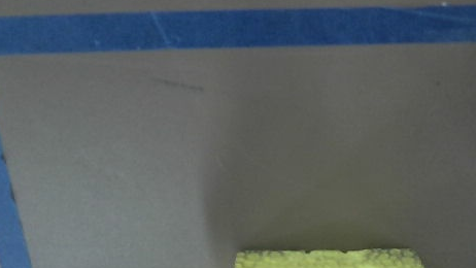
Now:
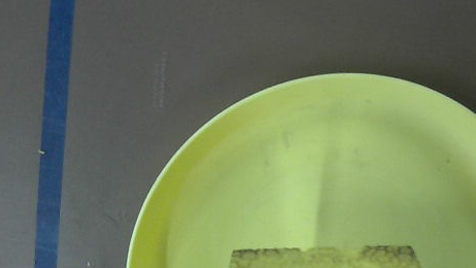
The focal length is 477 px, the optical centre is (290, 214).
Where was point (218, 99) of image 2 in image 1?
out of view
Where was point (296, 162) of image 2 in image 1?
out of view
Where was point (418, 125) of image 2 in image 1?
out of view
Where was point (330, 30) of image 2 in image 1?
out of view
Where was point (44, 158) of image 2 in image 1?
out of view
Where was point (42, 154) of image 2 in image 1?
out of view
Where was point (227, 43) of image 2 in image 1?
out of view
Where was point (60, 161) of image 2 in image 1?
out of view
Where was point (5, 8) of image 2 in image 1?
out of view
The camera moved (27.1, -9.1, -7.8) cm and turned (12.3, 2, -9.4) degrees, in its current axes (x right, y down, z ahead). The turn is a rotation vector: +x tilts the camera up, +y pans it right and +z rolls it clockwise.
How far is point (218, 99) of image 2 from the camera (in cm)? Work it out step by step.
Match in image 1: out of view, so can't triangulate
Estimated depth ≈ 20.7 cm
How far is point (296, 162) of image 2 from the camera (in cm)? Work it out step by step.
Match in image 1: out of view, so can't triangulate
Estimated depth ≈ 20.9 cm
